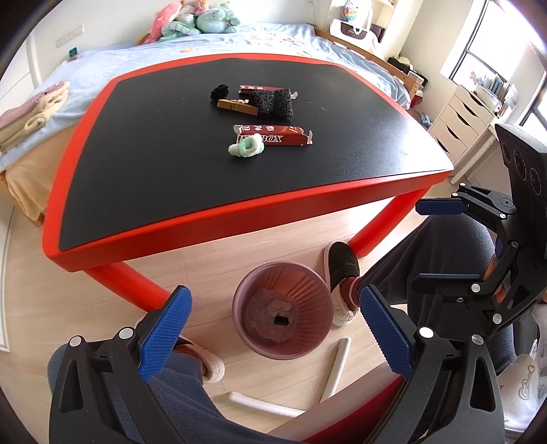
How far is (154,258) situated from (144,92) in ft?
1.638

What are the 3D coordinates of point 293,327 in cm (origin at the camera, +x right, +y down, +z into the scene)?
(4.8, 27.5, 55.7)

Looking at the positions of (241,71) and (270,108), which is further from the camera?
(241,71)

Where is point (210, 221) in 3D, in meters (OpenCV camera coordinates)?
(-0.058, -0.009, 0.179)

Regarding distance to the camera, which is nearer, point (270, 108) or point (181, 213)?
point (181, 213)

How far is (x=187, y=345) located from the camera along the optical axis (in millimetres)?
440

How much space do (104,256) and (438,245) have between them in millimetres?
389

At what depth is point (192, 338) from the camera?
0.508 m

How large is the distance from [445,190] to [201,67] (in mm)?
1589

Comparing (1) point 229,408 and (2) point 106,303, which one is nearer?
(1) point 229,408

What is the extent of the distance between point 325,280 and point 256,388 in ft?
1.322

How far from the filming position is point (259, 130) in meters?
0.219

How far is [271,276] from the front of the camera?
499mm

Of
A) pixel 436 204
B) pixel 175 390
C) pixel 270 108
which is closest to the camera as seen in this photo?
pixel 175 390

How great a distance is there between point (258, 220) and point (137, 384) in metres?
0.175

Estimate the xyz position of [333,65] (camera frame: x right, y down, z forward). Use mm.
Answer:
(177, -512, 481)

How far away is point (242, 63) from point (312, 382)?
0.870 meters

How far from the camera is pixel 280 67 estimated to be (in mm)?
387

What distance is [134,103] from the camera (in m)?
0.246

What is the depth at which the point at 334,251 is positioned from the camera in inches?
26.75

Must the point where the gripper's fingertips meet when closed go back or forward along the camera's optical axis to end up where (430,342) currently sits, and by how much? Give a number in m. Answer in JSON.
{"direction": "back", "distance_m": 0.074}

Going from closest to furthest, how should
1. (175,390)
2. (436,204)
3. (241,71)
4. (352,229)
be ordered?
(175,390)
(436,204)
(241,71)
(352,229)

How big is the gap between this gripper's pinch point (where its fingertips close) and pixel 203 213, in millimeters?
91

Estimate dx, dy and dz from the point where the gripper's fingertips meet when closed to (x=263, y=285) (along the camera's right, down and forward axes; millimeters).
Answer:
(-35, 107, 413)

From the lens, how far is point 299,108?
0.943 feet

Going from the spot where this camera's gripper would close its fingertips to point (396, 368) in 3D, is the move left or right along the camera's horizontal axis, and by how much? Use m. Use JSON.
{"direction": "right", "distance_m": 0.049}

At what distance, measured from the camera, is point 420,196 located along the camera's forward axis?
43.2 cm
